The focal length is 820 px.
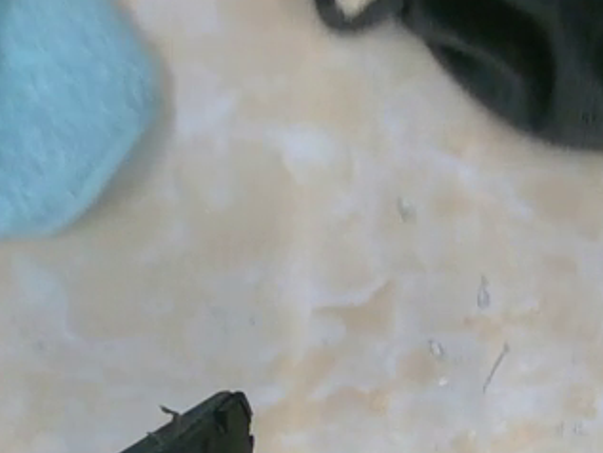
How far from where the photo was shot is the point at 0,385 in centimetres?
24.7

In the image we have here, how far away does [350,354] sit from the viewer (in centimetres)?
26.2

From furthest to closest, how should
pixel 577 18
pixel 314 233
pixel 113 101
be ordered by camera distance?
pixel 314 233, pixel 113 101, pixel 577 18

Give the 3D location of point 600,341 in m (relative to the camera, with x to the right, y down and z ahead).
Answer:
(0.105, 0.040, 0.274)

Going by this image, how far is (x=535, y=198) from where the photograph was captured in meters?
0.280

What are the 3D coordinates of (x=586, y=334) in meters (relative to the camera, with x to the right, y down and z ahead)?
(0.100, 0.037, 0.274)

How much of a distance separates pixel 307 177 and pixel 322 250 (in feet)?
0.078

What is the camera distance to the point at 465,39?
0.256 meters

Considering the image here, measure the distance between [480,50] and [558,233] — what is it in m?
0.070

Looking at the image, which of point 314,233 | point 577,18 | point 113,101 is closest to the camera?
point 577,18

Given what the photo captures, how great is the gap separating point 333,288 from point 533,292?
2.73 inches

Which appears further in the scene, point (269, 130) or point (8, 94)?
point (269, 130)

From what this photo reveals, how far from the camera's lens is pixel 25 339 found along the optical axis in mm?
250

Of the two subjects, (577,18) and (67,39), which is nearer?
(577,18)

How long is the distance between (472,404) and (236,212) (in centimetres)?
9.8

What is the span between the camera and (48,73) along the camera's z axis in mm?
247

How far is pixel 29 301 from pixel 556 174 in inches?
6.84

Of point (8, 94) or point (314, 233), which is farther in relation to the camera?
point (314, 233)

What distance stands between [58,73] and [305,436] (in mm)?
126

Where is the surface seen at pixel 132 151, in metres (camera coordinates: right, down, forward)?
(-0.049, -0.022, 0.264)

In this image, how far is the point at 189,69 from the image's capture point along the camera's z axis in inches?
10.69

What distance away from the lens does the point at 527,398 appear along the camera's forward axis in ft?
0.876

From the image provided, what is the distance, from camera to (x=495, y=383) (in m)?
0.266
